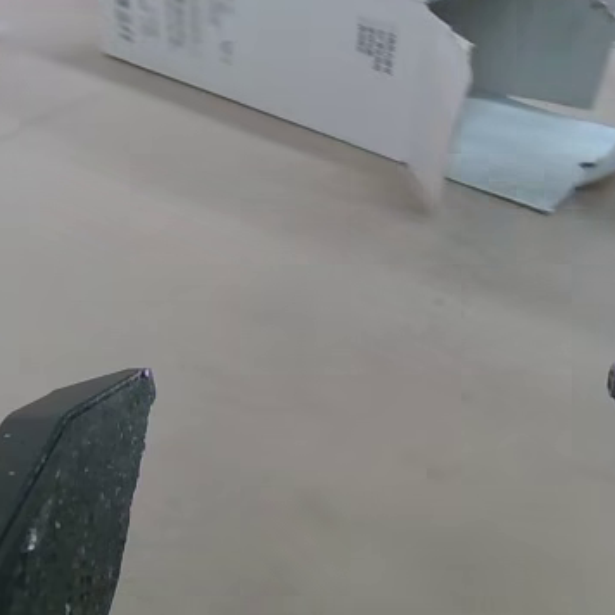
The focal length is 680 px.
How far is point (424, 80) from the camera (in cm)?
33.9
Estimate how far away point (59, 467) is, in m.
0.069
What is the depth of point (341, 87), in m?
0.367
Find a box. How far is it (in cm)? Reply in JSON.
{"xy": [363, 37], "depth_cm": 34.8}
